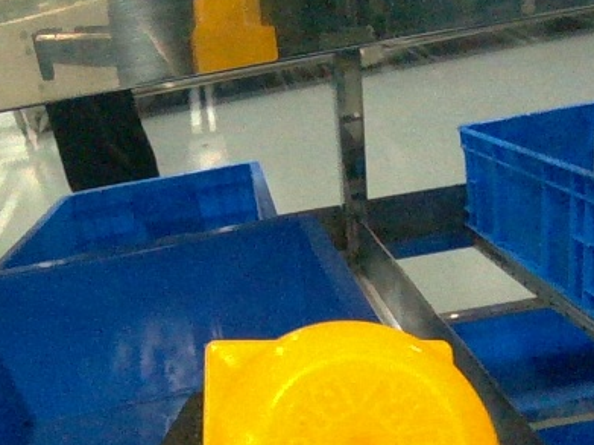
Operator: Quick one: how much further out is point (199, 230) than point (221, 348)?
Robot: by 35.0 in
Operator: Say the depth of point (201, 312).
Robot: The camera is 23.4 in from point (201, 312).
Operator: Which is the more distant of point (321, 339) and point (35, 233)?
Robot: Looks like point (35, 233).
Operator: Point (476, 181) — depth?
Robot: Around 37.8 in.
